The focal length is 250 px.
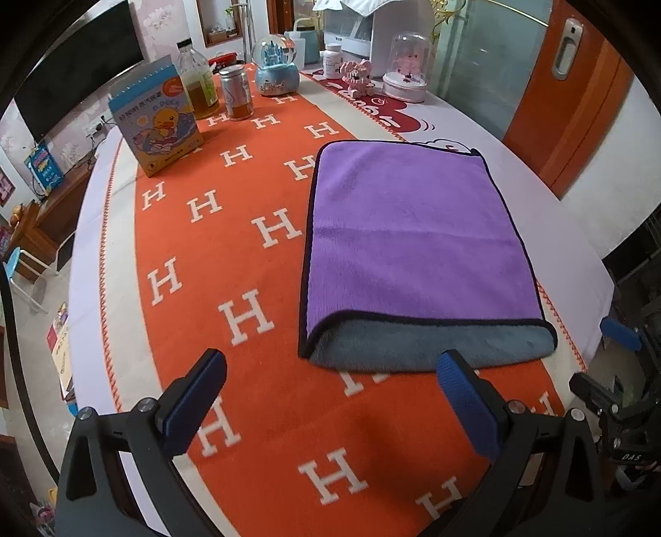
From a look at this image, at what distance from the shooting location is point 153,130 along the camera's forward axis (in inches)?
11.20

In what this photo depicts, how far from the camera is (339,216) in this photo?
0.936 ft

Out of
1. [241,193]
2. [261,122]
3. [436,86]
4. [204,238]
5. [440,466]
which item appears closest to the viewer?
[440,466]

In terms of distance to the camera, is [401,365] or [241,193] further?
[241,193]

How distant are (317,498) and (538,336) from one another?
0.930 ft

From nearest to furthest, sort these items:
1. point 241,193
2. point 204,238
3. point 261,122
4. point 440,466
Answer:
point 440,466 < point 204,238 < point 241,193 < point 261,122

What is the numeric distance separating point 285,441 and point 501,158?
56.9 cm

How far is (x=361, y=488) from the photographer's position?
168 millimetres

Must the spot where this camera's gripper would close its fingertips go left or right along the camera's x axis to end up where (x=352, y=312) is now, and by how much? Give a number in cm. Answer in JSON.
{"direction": "right", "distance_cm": 2.1}

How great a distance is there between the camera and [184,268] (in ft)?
0.864

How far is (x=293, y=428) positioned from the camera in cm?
19.4

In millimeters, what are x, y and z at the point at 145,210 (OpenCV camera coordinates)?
(-285, -109, 309)

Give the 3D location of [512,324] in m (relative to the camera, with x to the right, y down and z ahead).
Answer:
(0.198, 0.049, 0.220)

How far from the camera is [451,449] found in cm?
18.0

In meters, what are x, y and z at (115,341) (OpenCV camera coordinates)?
(-0.260, 0.075, 0.221)

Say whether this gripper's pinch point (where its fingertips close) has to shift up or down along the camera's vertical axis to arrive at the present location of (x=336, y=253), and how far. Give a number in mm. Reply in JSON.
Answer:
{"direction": "up", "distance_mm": 63}

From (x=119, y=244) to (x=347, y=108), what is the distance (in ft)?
1.555

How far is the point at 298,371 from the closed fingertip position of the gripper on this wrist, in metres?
0.103

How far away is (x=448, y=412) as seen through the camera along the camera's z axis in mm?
197

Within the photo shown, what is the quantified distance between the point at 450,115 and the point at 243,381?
628 millimetres

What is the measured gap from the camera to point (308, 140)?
36.5 centimetres

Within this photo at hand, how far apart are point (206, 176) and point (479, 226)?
395 millimetres

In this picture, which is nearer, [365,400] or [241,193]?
[365,400]

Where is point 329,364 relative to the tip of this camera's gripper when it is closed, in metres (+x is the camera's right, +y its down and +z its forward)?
(0.001, 0.036, 0.073)

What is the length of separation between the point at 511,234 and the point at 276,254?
0.314m

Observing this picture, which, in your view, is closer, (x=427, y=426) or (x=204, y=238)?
(x=427, y=426)

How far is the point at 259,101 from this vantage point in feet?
1.455
